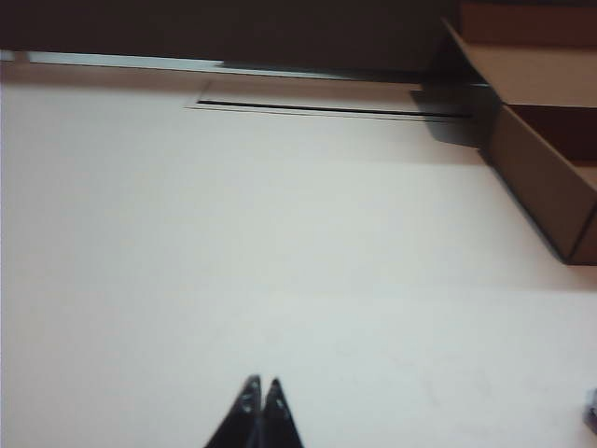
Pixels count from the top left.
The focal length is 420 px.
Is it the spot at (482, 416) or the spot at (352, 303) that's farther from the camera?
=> spot at (352, 303)
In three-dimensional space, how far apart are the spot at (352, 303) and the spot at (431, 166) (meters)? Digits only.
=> 0.228
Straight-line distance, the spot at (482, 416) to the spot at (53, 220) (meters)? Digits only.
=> 0.344
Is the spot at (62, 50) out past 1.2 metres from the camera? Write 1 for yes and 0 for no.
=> 0
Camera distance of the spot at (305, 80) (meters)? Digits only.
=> 0.676
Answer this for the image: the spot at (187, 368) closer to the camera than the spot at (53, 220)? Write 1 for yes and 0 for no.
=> 1
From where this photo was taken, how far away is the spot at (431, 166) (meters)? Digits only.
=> 0.456
